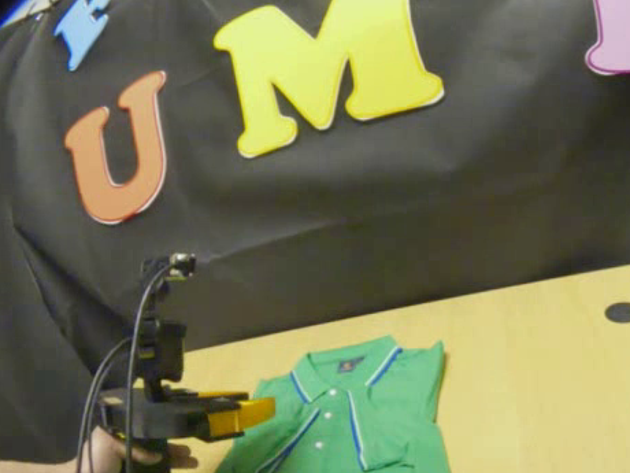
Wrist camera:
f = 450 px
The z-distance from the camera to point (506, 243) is 65 cm.
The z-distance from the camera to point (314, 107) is 70 cm.
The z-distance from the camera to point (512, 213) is 63 cm.
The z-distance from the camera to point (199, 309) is 91 cm.
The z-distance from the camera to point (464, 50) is 58 cm.
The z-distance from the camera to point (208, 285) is 88 cm.
